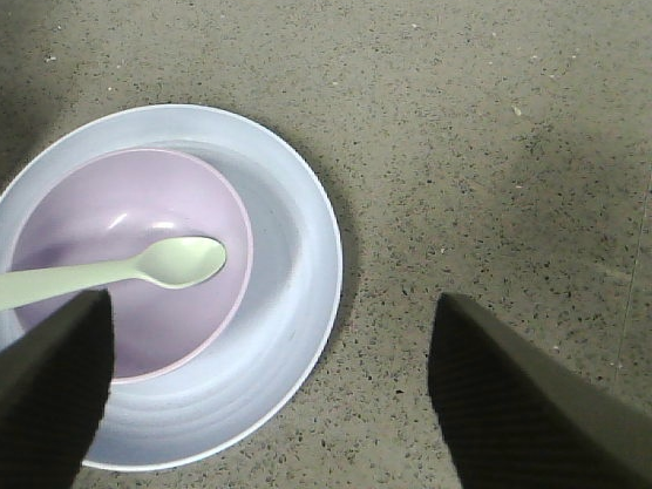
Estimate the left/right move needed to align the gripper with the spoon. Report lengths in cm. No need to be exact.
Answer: 11 centimetres left.
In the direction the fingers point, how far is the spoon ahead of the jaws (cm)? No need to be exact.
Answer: 18 centimetres.
